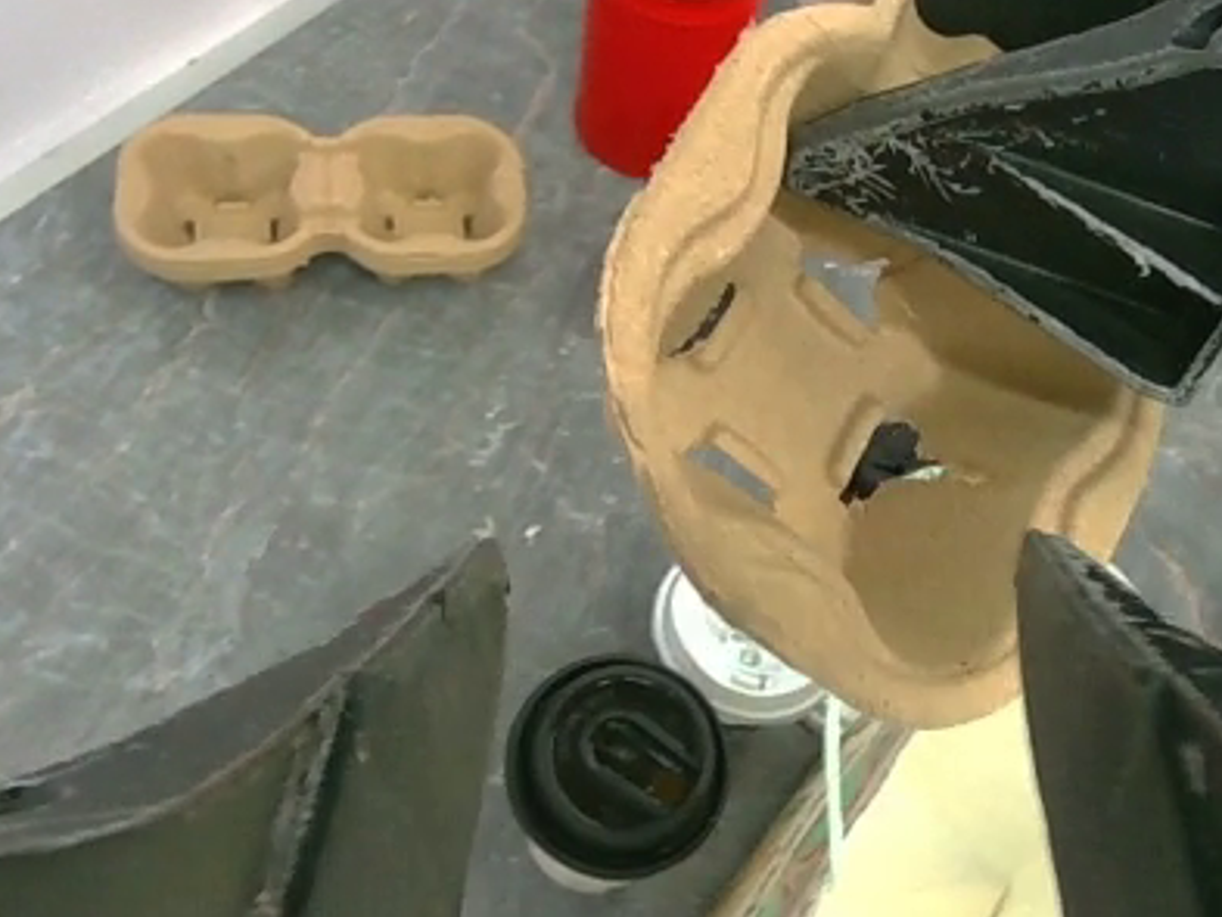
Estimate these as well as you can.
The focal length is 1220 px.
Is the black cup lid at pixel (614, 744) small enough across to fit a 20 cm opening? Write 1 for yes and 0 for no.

1

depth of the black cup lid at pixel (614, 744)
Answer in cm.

About 47.7 cm.

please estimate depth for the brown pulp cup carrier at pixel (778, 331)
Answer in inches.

Looks like 9.0 in.

